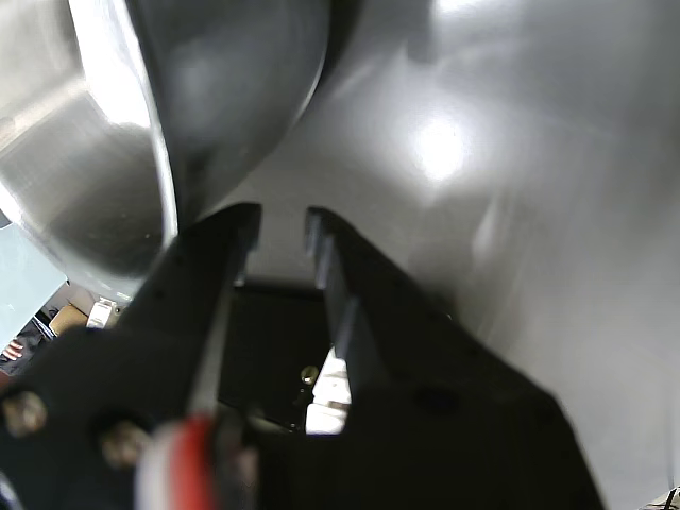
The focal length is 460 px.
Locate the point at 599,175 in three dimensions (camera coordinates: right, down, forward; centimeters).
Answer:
(10.0, -3.0, 14.2)

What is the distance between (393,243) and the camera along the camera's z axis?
8.76 inches

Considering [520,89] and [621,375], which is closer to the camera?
[520,89]

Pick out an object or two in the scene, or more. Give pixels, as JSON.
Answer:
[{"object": "pan", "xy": [95, 126]}]

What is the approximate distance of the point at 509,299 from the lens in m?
0.205

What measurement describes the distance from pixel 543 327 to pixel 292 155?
0.489ft

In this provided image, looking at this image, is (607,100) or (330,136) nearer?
(607,100)

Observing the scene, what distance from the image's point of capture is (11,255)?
16.73 inches

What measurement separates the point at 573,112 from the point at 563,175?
1.07 inches

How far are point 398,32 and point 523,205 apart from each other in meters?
0.083

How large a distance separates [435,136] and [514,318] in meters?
0.101

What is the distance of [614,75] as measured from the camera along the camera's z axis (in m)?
0.115

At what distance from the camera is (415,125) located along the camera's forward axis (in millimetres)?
172

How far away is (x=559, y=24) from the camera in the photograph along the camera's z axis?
114 millimetres

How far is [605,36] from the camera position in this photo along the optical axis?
0.353 ft

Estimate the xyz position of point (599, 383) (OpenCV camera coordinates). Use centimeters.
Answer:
(14.7, 6.8, 20.5)

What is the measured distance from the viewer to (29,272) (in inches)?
17.82

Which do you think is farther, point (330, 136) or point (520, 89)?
point (330, 136)
